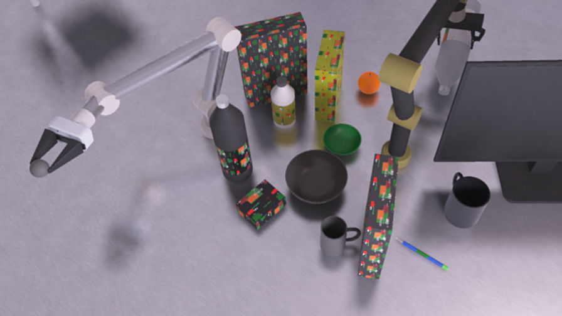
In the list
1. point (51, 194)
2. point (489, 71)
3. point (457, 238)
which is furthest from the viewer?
point (51, 194)

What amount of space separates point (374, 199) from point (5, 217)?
1024mm

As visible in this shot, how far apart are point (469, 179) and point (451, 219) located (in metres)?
0.116

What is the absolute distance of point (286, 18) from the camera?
1457 mm

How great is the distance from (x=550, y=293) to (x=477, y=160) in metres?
0.366

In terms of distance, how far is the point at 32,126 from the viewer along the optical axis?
5.422ft

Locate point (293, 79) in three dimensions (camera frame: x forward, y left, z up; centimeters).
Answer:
(160.1, -3.9, 23.5)

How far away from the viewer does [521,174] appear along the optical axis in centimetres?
145.6

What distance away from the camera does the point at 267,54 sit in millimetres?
1487

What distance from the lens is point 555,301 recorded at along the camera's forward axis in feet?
4.169

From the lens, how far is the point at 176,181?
1514mm

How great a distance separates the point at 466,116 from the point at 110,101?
885 mm

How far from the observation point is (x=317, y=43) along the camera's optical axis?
178.8 cm

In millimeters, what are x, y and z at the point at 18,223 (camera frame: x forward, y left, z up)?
(1465, 722, -180)

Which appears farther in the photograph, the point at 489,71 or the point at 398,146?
the point at 398,146

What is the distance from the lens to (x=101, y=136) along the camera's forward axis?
1618 millimetres

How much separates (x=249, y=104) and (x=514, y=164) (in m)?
0.783

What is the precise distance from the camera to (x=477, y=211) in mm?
1313

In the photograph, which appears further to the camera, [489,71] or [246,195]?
[246,195]

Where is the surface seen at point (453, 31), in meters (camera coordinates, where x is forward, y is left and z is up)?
(1.589, -0.515, 0.377)

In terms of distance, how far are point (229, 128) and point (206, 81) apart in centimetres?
21.5

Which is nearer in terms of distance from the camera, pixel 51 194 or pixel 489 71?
pixel 489 71

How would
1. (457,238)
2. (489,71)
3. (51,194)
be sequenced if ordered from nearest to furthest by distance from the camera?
1. (489,71)
2. (457,238)
3. (51,194)
